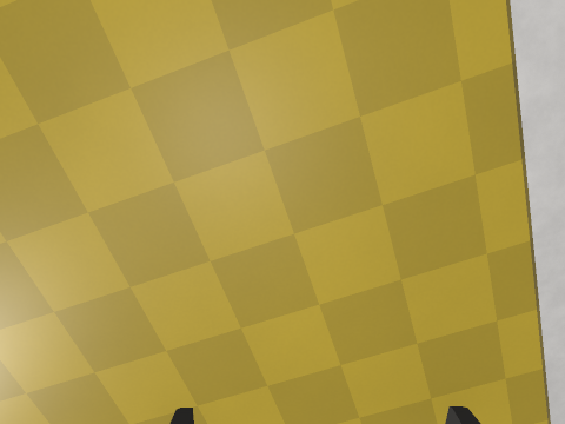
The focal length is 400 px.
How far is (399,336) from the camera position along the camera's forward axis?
11.9cm

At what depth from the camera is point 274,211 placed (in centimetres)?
10.1

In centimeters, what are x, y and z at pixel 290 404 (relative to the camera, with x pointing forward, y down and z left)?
(12.7, 6.1, -0.2)

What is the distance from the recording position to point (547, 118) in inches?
32.31

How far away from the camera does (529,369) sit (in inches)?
5.03

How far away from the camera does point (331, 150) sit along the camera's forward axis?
9.6 centimetres

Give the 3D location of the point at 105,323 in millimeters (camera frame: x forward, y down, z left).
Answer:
(110, 31, 50)

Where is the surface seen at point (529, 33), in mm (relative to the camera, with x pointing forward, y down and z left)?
(756, -322, -443)

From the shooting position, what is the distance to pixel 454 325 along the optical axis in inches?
4.70

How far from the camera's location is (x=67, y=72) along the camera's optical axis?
0.085 metres

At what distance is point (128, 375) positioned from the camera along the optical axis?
11.8cm

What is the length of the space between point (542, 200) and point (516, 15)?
381 millimetres

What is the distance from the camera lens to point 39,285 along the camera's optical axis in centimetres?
10.4
